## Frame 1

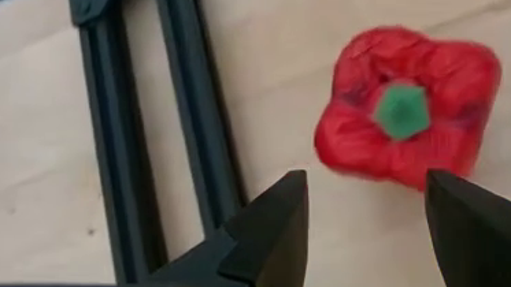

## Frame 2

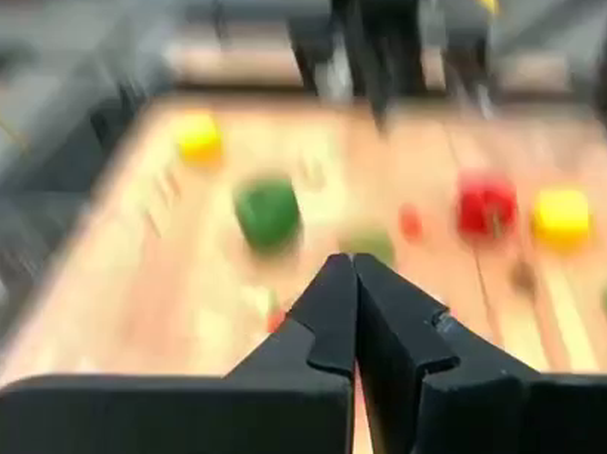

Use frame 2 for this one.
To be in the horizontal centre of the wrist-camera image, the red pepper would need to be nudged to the left.
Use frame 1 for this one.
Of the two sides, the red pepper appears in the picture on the right.
